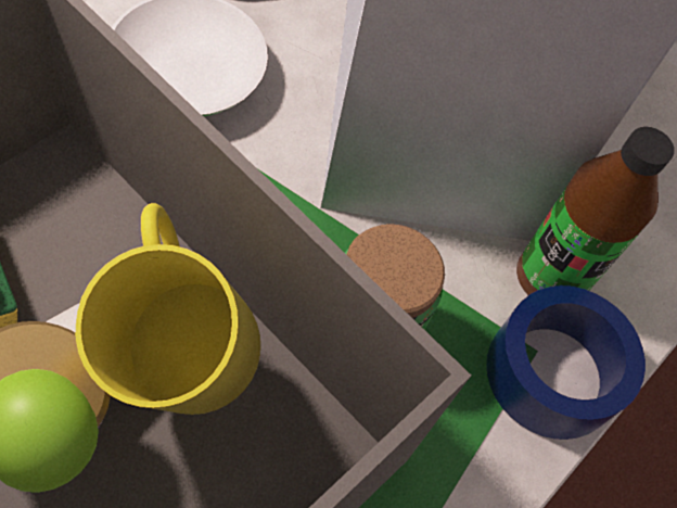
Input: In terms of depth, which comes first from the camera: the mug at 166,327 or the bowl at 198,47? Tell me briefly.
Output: Should be the mug.
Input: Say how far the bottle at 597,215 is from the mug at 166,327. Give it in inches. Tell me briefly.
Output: My estimate is 11.9 inches.
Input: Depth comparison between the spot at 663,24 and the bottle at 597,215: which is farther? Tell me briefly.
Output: Probably the bottle at 597,215.
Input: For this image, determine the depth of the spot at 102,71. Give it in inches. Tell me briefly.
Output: Its depth is about 23.0 inches.
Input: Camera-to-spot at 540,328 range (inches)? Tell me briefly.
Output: Estimated at 26.6 inches.
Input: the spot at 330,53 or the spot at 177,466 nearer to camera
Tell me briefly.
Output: I'd say the spot at 177,466.
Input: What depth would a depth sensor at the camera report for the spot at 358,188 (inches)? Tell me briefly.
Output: I'd say 26.6 inches.
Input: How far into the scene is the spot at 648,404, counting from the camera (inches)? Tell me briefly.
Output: 61.3 inches from the camera.
